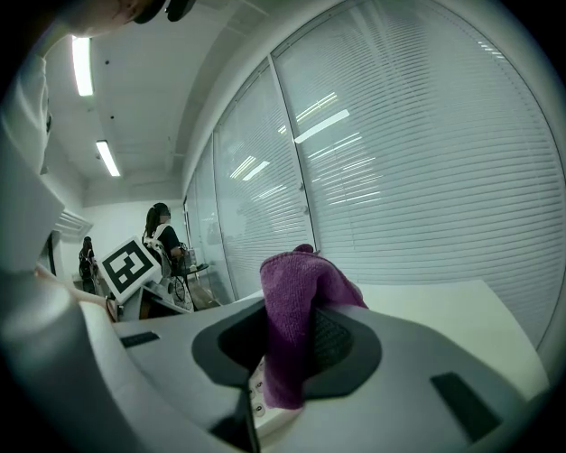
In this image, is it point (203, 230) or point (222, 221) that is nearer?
point (222, 221)

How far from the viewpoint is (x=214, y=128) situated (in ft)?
4.528

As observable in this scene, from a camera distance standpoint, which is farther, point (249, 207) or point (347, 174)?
point (249, 207)

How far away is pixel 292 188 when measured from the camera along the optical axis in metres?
0.651

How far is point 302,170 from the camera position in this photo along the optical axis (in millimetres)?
599

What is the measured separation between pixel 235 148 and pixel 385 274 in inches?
51.98

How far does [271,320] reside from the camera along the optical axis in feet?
0.248

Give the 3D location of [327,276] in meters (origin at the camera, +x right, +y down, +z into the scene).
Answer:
(0.031, 0.035, 0.089)

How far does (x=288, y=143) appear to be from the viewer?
0.634 metres

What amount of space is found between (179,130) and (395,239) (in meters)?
3.800

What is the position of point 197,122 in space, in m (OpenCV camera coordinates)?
(-1.721, -2.076, 2.064)

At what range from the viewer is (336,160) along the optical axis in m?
0.489

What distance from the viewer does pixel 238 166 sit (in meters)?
1.016

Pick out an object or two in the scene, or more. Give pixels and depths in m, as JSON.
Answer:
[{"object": "cloth", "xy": [299, 328], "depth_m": 0.070}]

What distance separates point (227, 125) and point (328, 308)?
164.9 centimetres

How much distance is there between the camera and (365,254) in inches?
17.90

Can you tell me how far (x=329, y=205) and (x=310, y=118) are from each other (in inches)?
16.74

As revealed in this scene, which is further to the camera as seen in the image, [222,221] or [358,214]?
[222,221]
